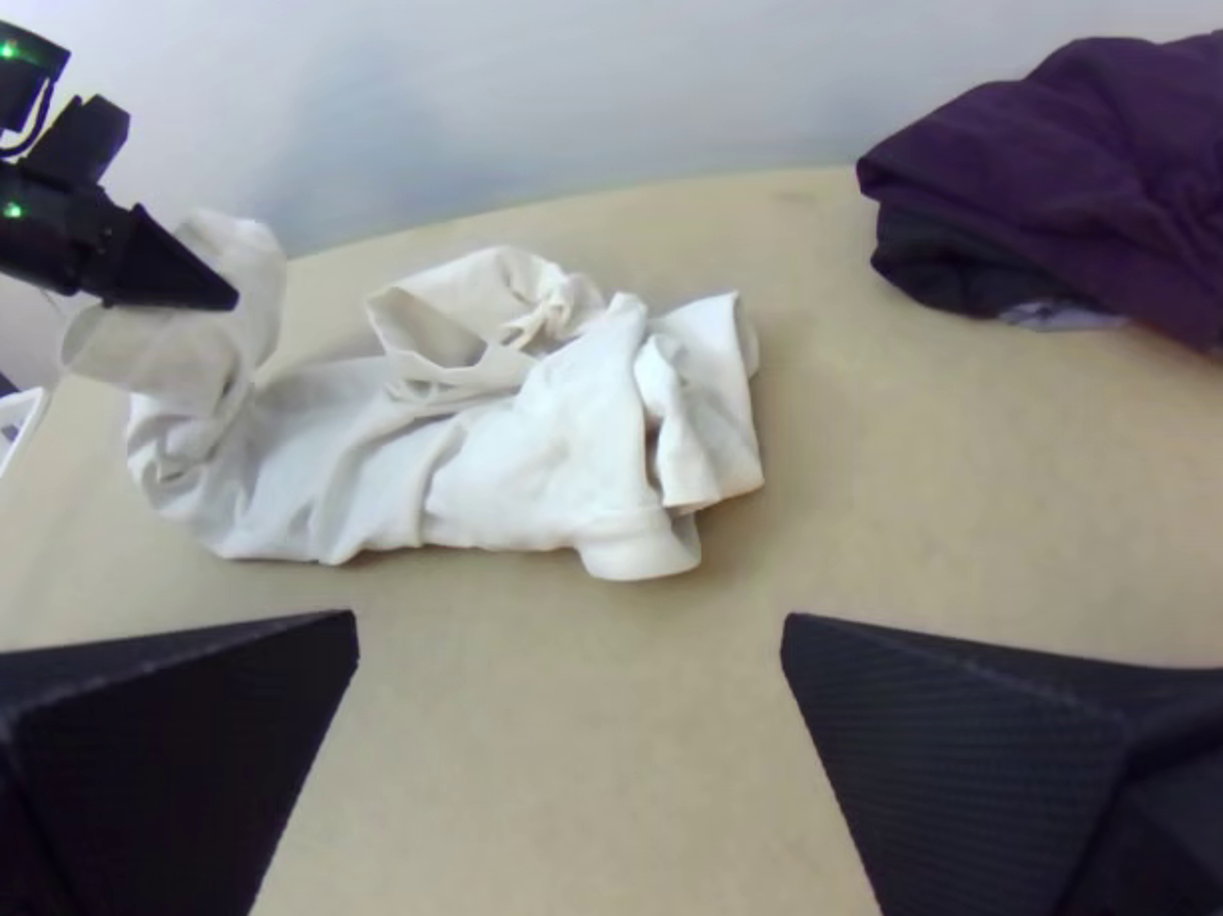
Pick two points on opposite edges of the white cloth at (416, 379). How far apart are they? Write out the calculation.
Actual size ≈ 14.8 cm
Endpoints: (397, 546), (429, 269)
Size in the image = √((429 - 397)² + (546 - 269)²) = 279 px
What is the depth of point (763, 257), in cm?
42.4
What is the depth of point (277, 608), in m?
0.38
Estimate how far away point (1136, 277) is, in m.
0.25
